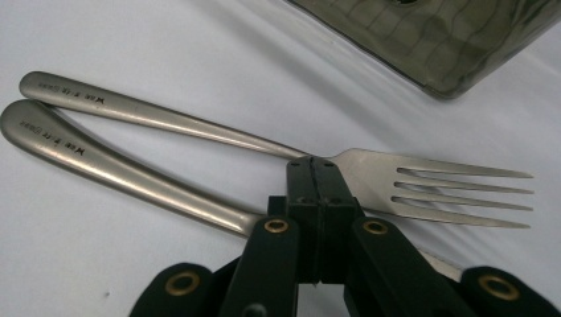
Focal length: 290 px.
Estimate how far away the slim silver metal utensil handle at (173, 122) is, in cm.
12.1
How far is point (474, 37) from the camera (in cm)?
9.1
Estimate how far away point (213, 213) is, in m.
0.105
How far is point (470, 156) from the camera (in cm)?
11.4
